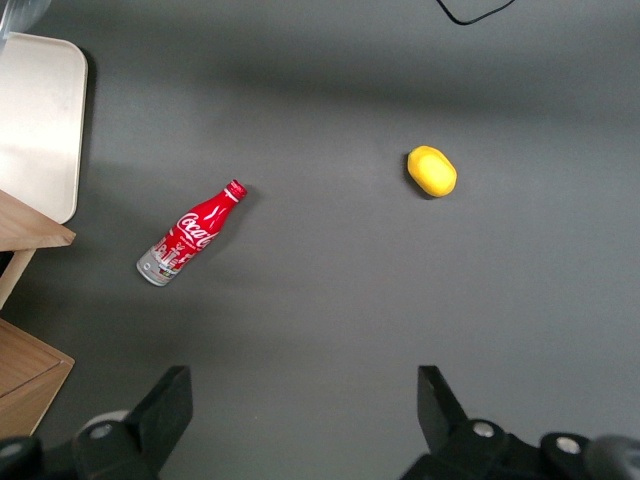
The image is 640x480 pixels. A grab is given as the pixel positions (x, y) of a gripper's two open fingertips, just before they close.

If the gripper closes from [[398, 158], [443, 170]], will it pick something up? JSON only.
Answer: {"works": false, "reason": "finger_hits_object"}

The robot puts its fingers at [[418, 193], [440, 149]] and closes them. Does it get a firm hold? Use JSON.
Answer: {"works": true}

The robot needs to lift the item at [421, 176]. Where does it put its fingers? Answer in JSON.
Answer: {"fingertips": [[411, 189], [446, 154]]}

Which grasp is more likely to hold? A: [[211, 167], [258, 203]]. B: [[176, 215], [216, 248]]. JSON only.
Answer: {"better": "B", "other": "off_balance"}

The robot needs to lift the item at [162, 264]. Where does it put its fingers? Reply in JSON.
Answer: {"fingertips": [[179, 213], [213, 248]]}

